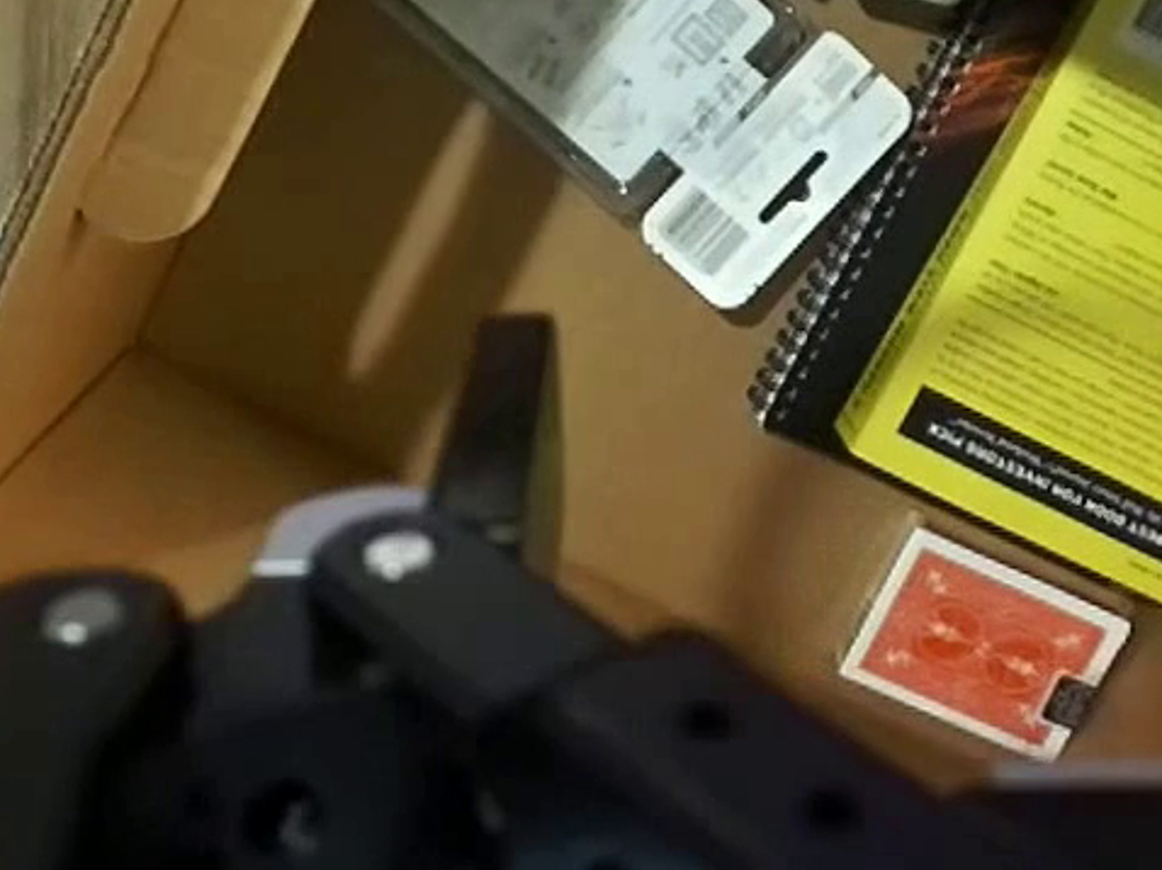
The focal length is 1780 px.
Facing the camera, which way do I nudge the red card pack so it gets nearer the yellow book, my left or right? left
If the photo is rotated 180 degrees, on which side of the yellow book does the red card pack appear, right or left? right
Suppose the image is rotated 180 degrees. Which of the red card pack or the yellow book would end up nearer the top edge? the red card pack
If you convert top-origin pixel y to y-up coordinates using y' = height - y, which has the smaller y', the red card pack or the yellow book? the red card pack
